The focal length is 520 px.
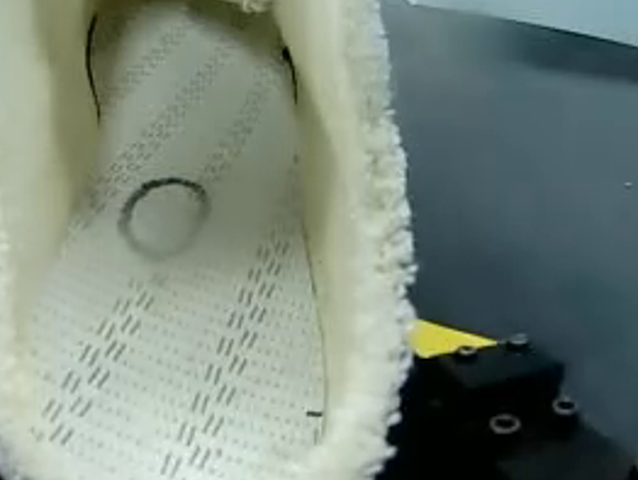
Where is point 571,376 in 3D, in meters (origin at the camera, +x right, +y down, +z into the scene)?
(0.075, 0.042, 0.134)

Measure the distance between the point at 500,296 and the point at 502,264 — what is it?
0.01m

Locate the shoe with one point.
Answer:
(174, 171)

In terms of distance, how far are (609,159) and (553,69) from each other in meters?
0.10

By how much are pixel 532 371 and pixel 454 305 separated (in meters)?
0.06

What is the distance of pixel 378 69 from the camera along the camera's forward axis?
9.8 centimetres

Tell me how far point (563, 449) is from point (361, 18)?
8.7 cm

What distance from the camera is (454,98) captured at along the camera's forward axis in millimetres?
236

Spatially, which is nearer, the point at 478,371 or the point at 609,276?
the point at 478,371

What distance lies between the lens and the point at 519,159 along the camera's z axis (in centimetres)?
20.9

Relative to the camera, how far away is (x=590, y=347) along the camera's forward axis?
142mm

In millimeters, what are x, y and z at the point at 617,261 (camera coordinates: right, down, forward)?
(116, 14, 173)

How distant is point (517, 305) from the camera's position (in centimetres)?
15.0

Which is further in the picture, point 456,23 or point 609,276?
point 456,23

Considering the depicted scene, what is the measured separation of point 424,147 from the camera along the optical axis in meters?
0.20

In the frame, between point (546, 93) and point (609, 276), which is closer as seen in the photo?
point (609, 276)

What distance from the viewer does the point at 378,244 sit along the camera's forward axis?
92mm

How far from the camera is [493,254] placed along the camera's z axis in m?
0.16
